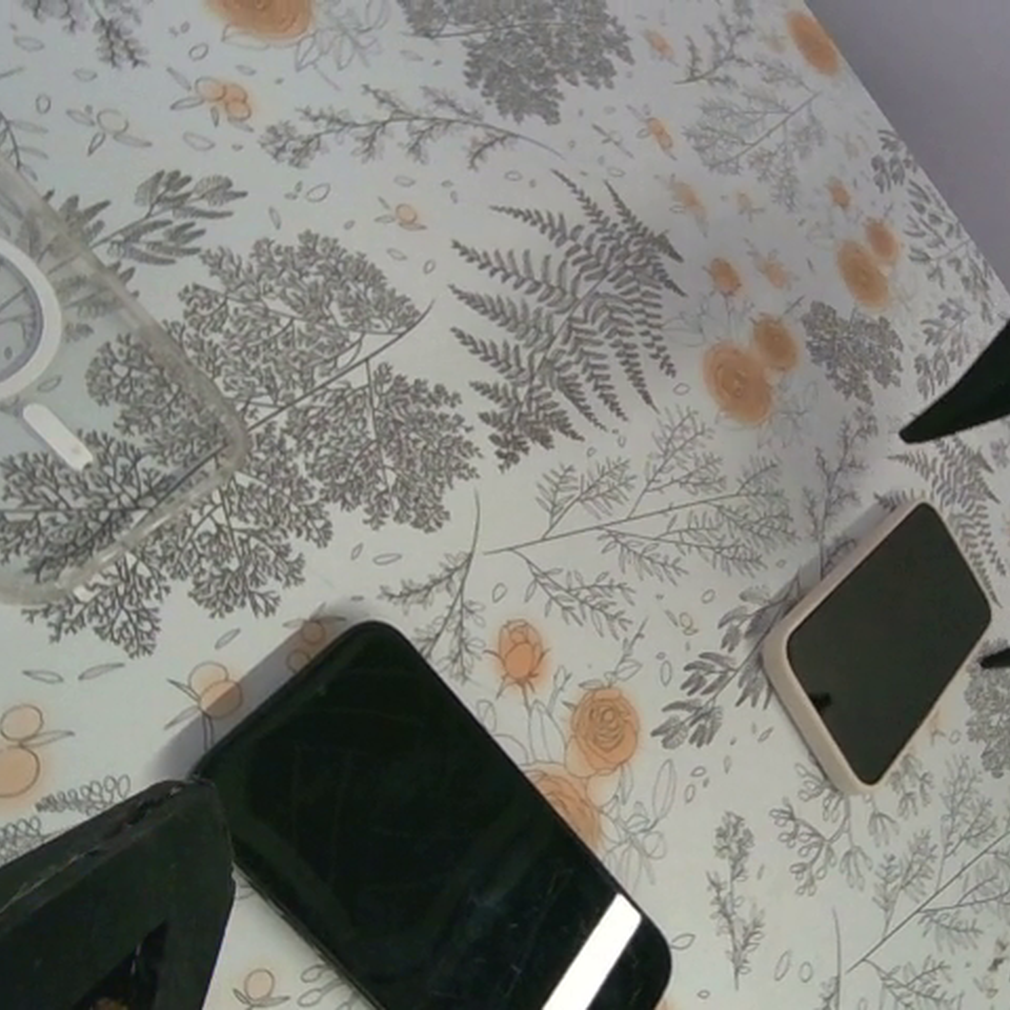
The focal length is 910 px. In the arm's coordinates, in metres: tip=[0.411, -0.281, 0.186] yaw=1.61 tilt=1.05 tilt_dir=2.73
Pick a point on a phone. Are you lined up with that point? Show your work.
Phone: pixel (434, 878)
Going straight down, the gripper lands at: (231, 903)
Gap right in the image ≈ 0.050 m
Gap up in the image ≈ 0.008 m
Image right, in the arm's axes = (cos(yaw), sin(yaw)) = (cos(1.61), sin(1.61)) = (-0.039, 0.999)
Image up, in the arm's axes = (-sin(yaw), cos(yaw)) = (-0.999, -0.039)
Move = gap right * image right + gap up * image up = 0.050 * (-0.039, 0.999) + 0.008 * (-0.999, -0.039) = (-0.010, 0.050) m
Target = tip + move = (0.411, -0.281) + (-0.010, 0.050) = (0.401, -0.231) m
Distance to move = sqrt((-0.010)^2 + 0.050^2) = 0.051 m
Lined up (within 0.02 m)? 0.051 >= 0.02, so no
